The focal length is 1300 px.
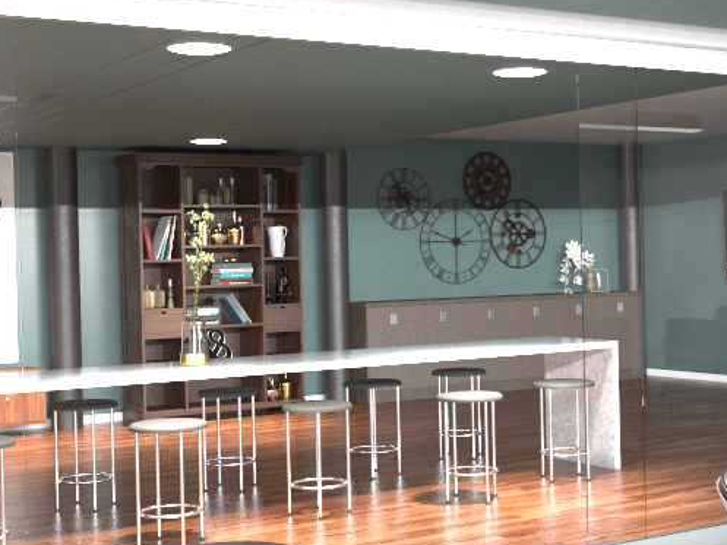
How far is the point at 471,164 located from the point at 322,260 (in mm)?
1780

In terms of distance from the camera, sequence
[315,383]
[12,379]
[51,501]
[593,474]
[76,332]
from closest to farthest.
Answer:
[12,379] < [593,474] < [51,501] < [76,332] < [315,383]

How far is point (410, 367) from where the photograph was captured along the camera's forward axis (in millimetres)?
10722

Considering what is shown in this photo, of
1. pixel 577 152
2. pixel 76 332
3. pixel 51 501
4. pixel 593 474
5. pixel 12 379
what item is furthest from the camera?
pixel 577 152

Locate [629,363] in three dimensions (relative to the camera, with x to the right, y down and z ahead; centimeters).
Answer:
(100, 34, 484)

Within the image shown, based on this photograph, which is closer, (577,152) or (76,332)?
(76,332)

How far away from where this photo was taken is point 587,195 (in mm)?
4740

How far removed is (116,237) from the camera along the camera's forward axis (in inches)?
391

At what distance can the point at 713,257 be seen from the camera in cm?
504

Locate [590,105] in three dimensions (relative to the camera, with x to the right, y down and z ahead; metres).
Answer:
(0.84, -0.62, 4.75)

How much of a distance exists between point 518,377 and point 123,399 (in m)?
3.43

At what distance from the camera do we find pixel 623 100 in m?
4.83

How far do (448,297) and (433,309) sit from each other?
1.92 ft

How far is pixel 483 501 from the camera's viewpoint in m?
6.19

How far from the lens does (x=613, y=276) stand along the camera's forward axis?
4801 millimetres

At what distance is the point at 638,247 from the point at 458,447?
335 centimetres

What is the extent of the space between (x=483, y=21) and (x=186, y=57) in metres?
1.57

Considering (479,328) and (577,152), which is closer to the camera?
(479,328)

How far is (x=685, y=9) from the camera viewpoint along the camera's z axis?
451cm

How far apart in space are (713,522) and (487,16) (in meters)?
2.18

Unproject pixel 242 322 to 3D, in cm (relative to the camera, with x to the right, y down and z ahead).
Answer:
(-92, 38, 1000)

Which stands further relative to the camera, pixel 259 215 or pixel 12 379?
pixel 259 215

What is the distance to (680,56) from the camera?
494cm
